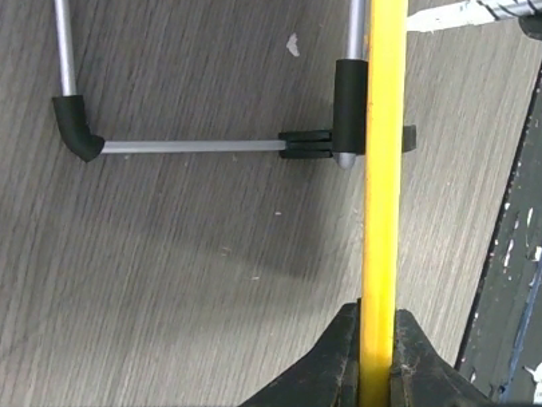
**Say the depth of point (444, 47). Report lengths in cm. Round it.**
Roughly 34 cm

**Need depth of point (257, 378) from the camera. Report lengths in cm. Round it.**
Roughly 30 cm

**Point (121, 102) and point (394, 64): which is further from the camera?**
Point (121, 102)

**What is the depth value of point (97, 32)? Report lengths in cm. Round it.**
Roughly 25 cm

